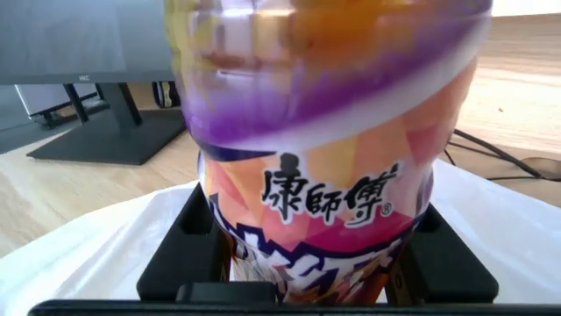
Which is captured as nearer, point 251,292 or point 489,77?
point 251,292

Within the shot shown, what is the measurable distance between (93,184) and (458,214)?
1.427 feet

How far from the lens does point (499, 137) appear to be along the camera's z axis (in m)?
0.352

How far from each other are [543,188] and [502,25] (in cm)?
17.1

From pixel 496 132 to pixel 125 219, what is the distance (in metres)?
0.407

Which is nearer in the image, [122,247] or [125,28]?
[122,247]

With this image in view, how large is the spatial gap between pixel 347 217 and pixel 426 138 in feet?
0.079

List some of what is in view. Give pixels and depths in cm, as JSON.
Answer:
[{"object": "bottle", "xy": [324, 150], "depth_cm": 5.7}]

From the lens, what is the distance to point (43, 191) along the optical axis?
0.396 meters

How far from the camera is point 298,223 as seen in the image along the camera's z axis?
0.215 ft

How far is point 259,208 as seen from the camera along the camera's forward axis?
6.7cm

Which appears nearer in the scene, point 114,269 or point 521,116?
point 114,269

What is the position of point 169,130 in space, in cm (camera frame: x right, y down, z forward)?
(-19.1, -4.6, 49.0)

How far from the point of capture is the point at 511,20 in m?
0.293

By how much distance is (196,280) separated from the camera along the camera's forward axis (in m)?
0.068

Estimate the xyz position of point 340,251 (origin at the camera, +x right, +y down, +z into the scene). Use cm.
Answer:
(1.4, 2.3, 6.9)

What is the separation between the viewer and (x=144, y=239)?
18.1cm

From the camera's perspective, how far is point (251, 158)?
0.061 m
